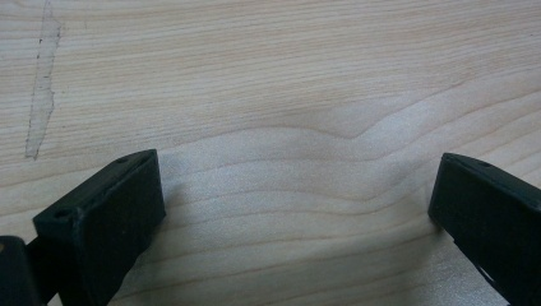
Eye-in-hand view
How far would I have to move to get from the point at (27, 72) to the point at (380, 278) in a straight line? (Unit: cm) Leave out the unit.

19.1

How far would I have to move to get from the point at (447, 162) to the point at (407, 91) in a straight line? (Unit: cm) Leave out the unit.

6.6

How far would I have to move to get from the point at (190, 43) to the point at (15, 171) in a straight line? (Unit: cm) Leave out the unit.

9.8

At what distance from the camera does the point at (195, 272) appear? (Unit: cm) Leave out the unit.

11.2

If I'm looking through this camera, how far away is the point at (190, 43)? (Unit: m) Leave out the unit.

0.146

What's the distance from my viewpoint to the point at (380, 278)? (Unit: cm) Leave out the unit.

11.6

